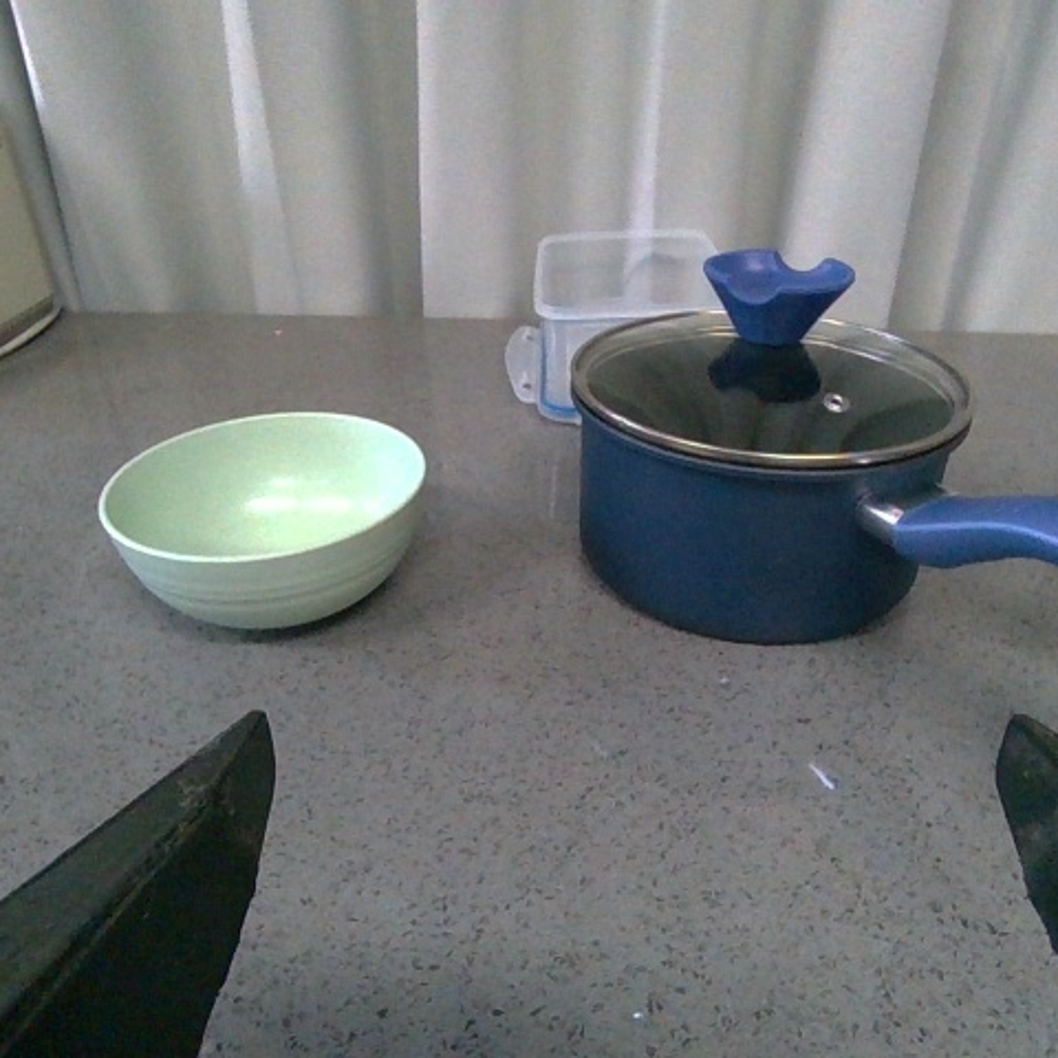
how wide the green bowl is?
Close to 125 millimeters.

